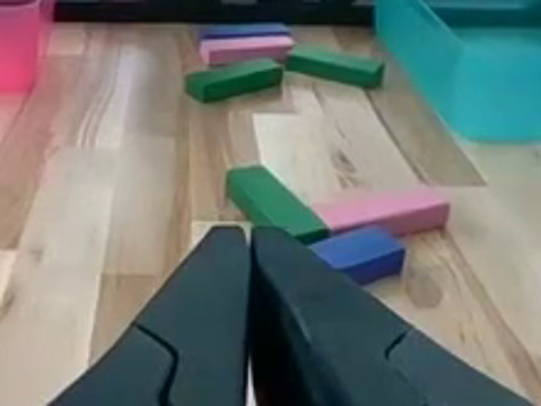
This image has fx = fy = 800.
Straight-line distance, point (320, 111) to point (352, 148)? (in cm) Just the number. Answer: 6.0
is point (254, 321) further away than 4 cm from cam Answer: yes
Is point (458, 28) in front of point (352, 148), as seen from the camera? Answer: no
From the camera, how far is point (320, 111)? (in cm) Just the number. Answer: 57.7
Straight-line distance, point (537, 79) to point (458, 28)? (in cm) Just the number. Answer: 26.0
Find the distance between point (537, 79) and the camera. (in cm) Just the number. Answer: 52.9
